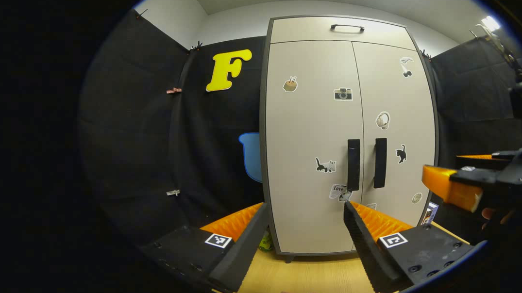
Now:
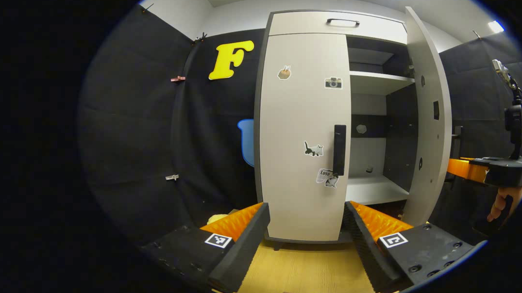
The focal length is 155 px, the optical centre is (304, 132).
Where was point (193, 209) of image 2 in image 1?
[196, 224]
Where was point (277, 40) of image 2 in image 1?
[279, 48]
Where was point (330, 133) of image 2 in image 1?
[342, 148]
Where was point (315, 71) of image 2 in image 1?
[323, 82]
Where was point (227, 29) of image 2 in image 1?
[224, 38]
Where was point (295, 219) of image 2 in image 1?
[308, 236]
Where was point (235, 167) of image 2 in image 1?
[238, 182]
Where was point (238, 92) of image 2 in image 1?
[238, 105]
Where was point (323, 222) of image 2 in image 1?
[336, 235]
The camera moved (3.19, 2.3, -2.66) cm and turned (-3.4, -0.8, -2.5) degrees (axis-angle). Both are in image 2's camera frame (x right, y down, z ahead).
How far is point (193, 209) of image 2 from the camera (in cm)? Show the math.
Match in image 1: (196, 224)
Lens distortion: too large to triangulate
Estimated depth ~ 79.2 cm
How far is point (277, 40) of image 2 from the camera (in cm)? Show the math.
Match in image 1: (279, 48)
Lens distortion: too large to triangulate
Estimated depth ~ 41.8 cm
